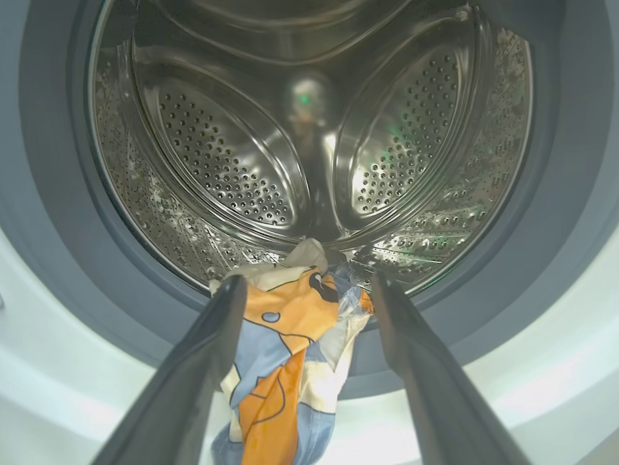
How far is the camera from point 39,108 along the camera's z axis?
0.458 feet

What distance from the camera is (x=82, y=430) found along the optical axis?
0.752ft

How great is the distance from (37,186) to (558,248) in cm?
28.5

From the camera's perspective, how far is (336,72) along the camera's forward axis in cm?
44.8

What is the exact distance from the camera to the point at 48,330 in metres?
0.196

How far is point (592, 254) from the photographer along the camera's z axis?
18.5 centimetres

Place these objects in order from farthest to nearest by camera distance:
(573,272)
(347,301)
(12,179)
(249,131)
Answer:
(249,131)
(347,301)
(573,272)
(12,179)

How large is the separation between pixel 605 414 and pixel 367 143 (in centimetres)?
42.8

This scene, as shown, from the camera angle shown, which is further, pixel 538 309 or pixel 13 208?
pixel 538 309

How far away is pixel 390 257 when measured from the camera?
53.3 centimetres

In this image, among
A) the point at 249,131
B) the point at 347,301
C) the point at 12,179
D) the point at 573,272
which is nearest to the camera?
the point at 12,179

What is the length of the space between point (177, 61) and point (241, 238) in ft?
0.966

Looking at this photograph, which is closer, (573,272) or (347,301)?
(573,272)

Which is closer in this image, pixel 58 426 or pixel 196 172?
pixel 58 426

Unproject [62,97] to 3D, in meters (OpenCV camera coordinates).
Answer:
(-0.130, -0.071, 0.161)

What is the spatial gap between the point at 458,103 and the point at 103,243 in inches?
20.04

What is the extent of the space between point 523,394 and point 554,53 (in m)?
0.248

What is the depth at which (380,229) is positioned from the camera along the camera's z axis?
1.939 feet

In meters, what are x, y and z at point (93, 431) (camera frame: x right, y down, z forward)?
(-0.161, 0.148, 0.233)

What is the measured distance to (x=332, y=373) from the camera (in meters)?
0.233

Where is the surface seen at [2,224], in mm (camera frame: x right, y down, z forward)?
(-153, -4, 154)

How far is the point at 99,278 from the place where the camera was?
0.618 ft

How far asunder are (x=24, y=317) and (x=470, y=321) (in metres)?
0.294
